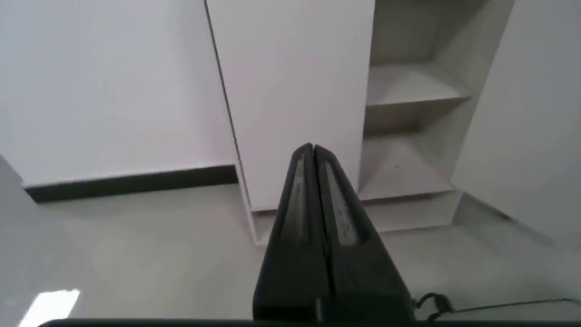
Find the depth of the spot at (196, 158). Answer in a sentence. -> In camera coordinates, the spot at (196, 158) has a depth of 29.1 inches.
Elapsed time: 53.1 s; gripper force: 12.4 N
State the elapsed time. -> The elapsed time is 53.1 s.
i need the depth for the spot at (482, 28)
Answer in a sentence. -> The image puts the spot at (482, 28) at a depth of 17.6 inches.
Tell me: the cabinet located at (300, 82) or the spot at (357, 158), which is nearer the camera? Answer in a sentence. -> Looking at the cabinet located at (300, 82) and the spot at (357, 158), the camera sits closer to the cabinet located at (300, 82).
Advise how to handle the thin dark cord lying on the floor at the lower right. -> Lift it gently without yanking.
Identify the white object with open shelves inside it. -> It is a white cabinet.
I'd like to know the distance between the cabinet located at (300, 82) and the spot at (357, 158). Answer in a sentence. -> The 3D distance between the cabinet located at (300, 82) and the spot at (357, 158) comes to 6.8 inches.
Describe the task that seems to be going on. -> The gripper seems to be working near a partly open cabinet, possibly to open or close one of its doors.
